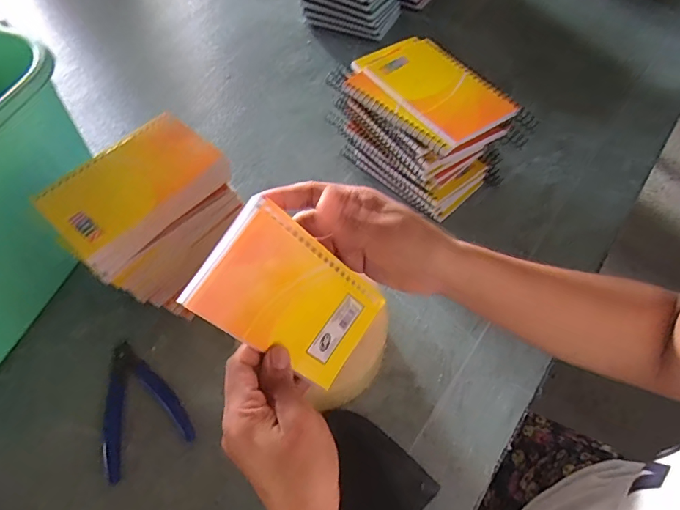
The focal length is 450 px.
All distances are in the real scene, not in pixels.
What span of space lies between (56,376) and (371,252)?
1.096 feet

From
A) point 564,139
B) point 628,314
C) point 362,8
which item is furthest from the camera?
point 362,8

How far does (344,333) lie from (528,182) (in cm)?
33.1

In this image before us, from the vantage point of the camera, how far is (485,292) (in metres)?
0.315

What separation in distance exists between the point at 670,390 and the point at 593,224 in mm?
224

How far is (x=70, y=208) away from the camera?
33.6 cm

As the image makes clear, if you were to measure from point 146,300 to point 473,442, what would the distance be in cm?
31.3

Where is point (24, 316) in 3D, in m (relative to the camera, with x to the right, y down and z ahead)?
(-0.304, 0.060, 0.431)

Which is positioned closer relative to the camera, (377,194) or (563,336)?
(377,194)

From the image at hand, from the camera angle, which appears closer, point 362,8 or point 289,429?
point 289,429

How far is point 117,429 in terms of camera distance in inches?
15.17

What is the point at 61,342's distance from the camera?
1.419ft

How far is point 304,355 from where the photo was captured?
1.029ft

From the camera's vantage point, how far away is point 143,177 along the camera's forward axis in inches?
14.17

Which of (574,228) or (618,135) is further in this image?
(618,135)

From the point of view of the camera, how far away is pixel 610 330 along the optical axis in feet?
1.098

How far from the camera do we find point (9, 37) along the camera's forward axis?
0.400m

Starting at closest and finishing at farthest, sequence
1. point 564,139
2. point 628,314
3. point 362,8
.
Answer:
point 628,314 < point 564,139 < point 362,8

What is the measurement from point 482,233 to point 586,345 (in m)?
0.178

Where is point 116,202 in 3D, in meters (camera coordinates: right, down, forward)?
(-0.173, -0.040, 0.345)

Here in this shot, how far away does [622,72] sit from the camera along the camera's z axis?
0.636m

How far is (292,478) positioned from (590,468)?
0.371 meters

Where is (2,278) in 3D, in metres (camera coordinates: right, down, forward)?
(-0.307, 0.022, 0.407)
